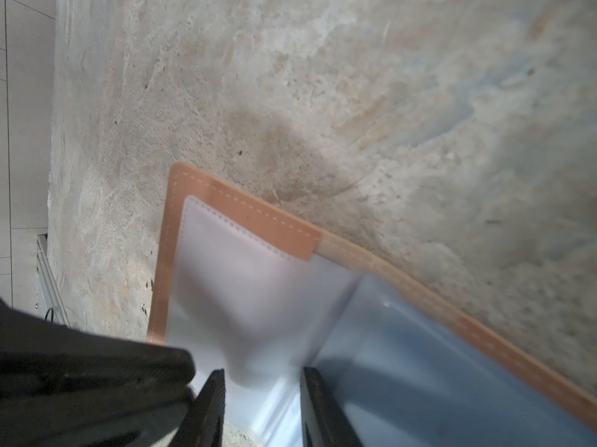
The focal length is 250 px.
1. So how far is the whitish-blue card seen at [421, 368] from the point at [353, 45]? Tell me briefly.
Straight line: 97 mm.
2. what depth is the point at [397, 263] at
Tell me briefly.
Looks like 82 mm.
3. distance camera the whitish-blue card seen at [421, 368]
Tell me briefly.
Estimated at 78 mm.
4. Which one is farther, camera-wise: the point at [496, 177] or the point at [0, 254]? Tell me briefly.
The point at [0, 254] is the more distant one.
5. Compute the norm of the vector from the point at [496, 177] to the point at [53, 273]. Tell me briefly.
About 565 mm.
6. How far back from the lens is the point at [38, 273]? Tell me briefly.
It's 440 mm away.
7. How far back from the point at [280, 138] is the point at [53, 273] along the optical axis? Tell me briefly.
Roughly 266 mm.
8. Estimate how far the point at [397, 263] lies from the point at [38, 273] in the physical scene. Tell me briefly.
About 673 mm, straight-line.
